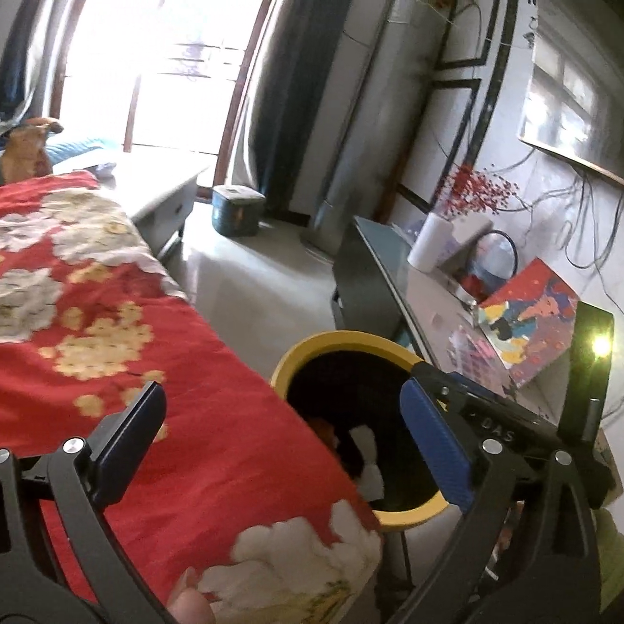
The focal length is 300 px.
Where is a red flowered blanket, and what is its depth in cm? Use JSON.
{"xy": [88, 312], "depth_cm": 22.0}
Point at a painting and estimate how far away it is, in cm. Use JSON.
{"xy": [530, 317], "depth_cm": 58.1}
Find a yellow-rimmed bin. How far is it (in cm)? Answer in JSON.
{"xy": [318, 343], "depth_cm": 37.3}
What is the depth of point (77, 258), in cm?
25.9
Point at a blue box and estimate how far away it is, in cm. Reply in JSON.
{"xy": [237, 211], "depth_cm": 159.9}
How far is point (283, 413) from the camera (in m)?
0.207
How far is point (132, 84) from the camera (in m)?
1.532
